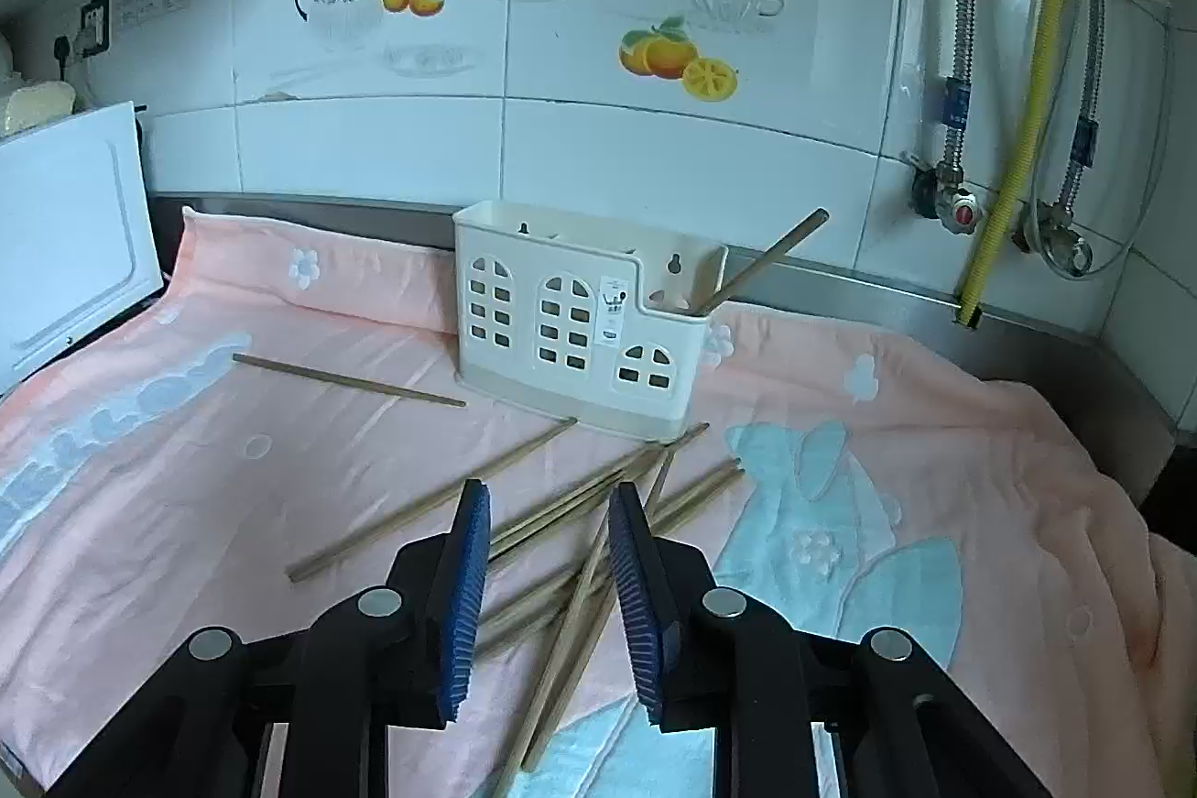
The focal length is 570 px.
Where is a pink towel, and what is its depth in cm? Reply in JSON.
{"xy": [134, 467], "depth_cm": 34.0}
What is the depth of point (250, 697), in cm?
6.2
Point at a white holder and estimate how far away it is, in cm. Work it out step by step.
Location: (573, 321)
Edges: (457, 292), (702, 347)
Span in pixels = √((702 − 457)² + (347 − 292)²) = 251 px
Real span ≈ 18.7 cm
Depth = focal length × real span / span in pixels = 570 × 18.7 / 251 = 42.5 cm
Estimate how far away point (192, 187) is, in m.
0.60
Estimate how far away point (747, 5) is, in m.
0.37
